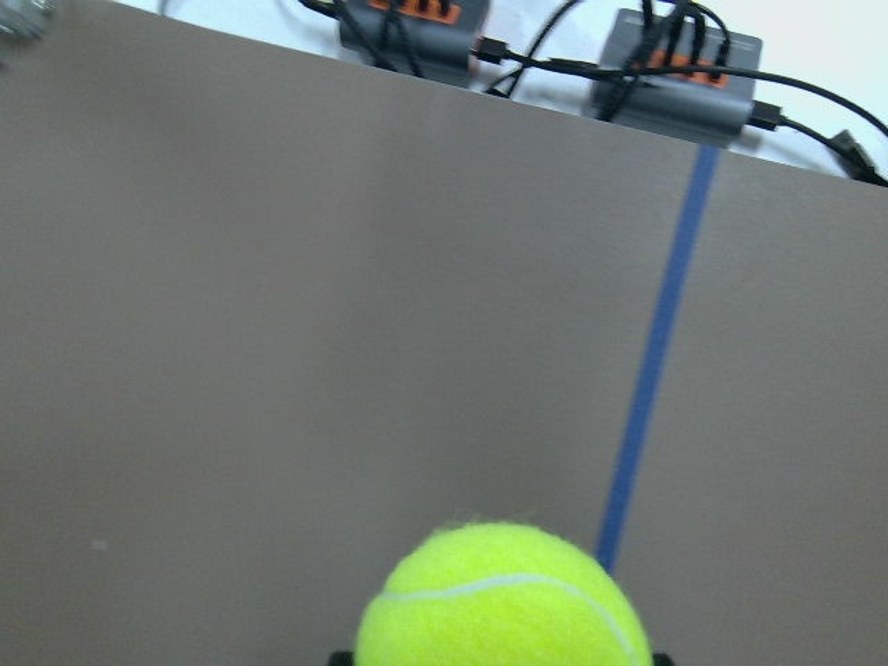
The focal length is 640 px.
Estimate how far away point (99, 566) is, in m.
0.300
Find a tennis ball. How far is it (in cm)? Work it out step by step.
Pixel: (489, 593)
Edge pixels: (379, 594), (622, 594)
Apparent span = 622 − 379 = 243 px
Real span ≈ 5.5 cm
Depth = focal length × real span ÷ apparent span = 640 × 5.5 ÷ 243 = 14.5 cm
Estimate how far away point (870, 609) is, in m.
0.272
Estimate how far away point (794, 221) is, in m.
0.287
